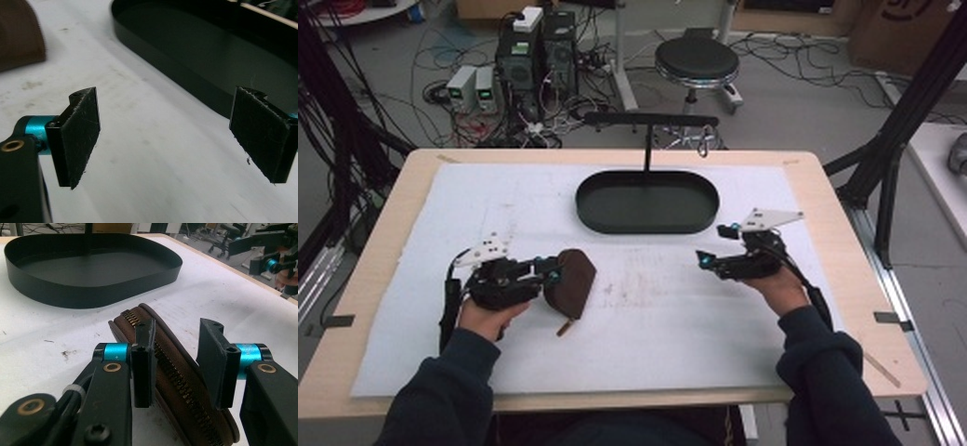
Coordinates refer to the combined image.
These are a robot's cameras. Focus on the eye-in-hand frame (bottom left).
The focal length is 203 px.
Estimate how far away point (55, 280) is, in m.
0.27
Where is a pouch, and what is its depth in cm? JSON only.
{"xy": [185, 386], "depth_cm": 11.1}
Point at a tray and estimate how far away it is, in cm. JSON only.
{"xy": [92, 293], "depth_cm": 23.5}
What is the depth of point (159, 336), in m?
0.13
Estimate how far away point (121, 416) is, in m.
0.05
